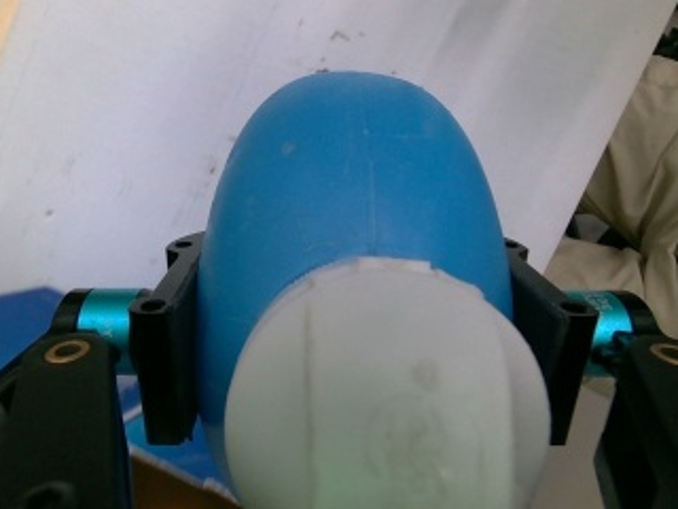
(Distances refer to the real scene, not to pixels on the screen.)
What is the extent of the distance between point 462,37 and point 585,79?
4.23 inches

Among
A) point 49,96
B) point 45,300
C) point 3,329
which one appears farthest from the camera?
point 49,96

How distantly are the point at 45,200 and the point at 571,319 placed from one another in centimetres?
41.9

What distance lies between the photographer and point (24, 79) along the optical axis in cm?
36.7

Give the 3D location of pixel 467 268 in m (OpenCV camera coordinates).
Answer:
(0.022, 0.002, 0.083)

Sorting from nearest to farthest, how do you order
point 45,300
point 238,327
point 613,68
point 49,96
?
point 238,327, point 45,300, point 49,96, point 613,68

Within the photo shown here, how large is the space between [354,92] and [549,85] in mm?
359

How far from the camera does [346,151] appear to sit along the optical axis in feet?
0.28

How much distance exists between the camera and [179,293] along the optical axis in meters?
0.08

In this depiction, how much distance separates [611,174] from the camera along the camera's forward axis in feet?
1.73

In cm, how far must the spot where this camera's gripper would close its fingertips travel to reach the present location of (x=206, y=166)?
30.3

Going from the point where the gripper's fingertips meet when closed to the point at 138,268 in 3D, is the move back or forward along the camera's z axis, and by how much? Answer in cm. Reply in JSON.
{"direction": "forward", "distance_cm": 27.0}

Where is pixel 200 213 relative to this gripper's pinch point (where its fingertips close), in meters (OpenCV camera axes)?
(-0.120, -0.042, 0.271)

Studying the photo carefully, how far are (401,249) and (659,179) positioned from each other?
0.56 metres

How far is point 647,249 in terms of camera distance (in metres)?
0.56

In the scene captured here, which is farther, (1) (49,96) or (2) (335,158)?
(1) (49,96)

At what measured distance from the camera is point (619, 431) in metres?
0.07

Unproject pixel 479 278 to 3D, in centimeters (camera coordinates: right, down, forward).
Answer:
(2.5, 0.4, 8.5)

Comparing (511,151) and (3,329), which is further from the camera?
(511,151)

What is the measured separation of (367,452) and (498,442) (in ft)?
0.05

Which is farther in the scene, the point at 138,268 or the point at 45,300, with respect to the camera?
the point at 138,268

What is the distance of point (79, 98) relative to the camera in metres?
0.37

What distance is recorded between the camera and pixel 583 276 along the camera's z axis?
534 millimetres

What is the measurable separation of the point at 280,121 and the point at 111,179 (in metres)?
0.34

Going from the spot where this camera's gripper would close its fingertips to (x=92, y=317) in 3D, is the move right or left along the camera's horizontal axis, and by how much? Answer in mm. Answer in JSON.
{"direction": "left", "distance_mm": 45}

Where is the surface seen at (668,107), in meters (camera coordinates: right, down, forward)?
(0.331, -0.149, 0.491)

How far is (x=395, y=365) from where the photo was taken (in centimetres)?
5.5
